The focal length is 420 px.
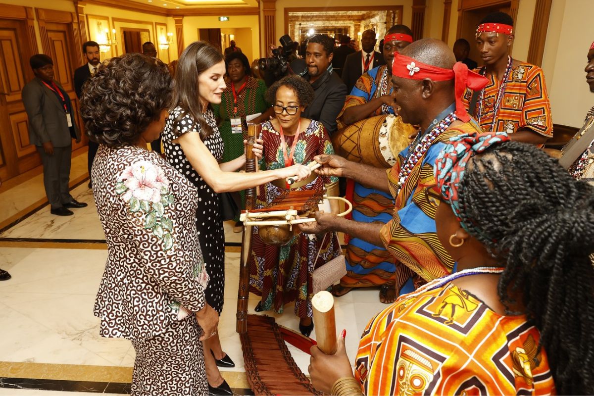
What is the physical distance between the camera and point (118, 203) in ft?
4.45

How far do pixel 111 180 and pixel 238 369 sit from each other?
1.74m

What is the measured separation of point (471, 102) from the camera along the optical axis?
3.32 metres

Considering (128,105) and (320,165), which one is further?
(320,165)

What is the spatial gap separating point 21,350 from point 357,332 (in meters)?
2.28

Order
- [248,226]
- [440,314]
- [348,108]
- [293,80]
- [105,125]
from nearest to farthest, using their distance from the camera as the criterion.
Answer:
[440,314] → [105,125] → [248,226] → [293,80] → [348,108]

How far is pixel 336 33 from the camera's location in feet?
35.9

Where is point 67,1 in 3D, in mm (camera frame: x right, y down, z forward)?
(-4660, -3988, 8484)

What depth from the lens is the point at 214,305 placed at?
243cm

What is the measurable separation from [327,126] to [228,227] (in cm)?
194

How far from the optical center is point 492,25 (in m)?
3.18

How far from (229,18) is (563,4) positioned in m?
11.7

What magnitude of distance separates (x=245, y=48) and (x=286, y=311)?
1778 centimetres

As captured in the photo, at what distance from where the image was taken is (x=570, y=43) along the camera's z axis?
4.39 meters

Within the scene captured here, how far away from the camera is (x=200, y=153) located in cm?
204

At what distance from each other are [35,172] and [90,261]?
4.18 metres

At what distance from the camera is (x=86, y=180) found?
262 inches

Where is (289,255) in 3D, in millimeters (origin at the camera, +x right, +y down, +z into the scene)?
(-51, 411, 2984)

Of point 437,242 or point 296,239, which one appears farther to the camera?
point 296,239

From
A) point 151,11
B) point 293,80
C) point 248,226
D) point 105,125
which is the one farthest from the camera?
point 151,11

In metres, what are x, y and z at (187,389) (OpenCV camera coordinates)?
(-0.47, 0.81, 1.78)

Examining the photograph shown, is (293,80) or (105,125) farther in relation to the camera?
(293,80)

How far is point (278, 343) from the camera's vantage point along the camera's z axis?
2.81 m
